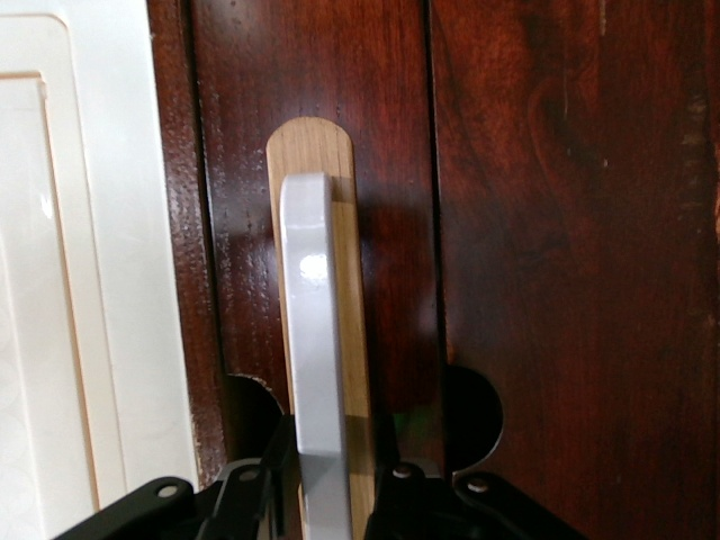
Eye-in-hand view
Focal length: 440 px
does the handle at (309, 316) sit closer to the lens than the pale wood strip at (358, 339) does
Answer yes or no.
yes
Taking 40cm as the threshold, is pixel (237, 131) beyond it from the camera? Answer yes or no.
no
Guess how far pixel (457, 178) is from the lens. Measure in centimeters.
14.6cm
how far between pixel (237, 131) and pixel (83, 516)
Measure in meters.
0.159m
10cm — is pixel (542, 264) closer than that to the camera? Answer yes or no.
no
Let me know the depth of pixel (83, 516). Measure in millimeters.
169mm
